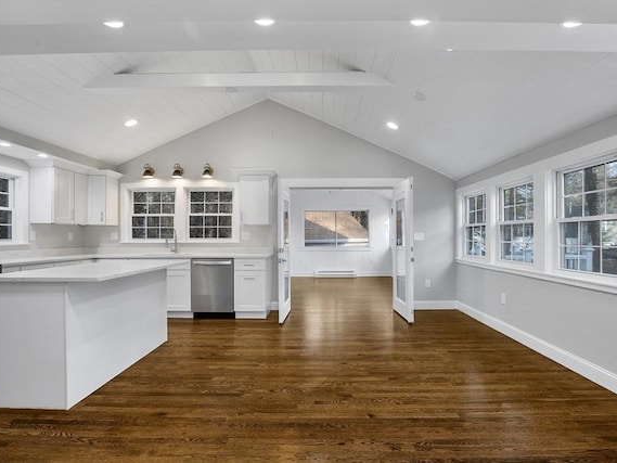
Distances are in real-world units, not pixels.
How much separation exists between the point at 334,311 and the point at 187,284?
2.29 meters

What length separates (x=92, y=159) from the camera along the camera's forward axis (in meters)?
5.22

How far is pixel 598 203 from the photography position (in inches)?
114

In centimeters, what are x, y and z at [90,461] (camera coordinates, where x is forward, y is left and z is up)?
(183, 118, -125)

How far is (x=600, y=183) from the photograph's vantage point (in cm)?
288

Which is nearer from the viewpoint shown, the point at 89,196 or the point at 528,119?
the point at 528,119

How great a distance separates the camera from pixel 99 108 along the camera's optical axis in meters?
3.98

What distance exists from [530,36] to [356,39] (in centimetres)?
103

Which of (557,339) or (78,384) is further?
(557,339)

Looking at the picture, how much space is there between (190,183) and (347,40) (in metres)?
4.08

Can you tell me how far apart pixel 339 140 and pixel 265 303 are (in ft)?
9.31

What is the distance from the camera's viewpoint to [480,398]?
245 centimetres

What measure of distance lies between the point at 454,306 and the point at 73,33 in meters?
5.63

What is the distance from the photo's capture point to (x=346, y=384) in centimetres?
271

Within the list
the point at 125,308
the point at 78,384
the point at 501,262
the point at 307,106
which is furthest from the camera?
the point at 307,106

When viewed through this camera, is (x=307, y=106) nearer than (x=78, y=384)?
No

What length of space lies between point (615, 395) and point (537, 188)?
78.6 inches

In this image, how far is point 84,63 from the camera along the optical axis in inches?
127

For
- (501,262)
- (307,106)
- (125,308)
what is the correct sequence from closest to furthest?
(125,308) → (501,262) → (307,106)

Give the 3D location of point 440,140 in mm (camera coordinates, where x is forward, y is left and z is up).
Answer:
(4260, -1700, 1167)

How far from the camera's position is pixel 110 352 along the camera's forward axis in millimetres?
2821

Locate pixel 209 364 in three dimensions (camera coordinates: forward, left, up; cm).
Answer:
(316, 93, -126)

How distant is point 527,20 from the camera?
1.70m
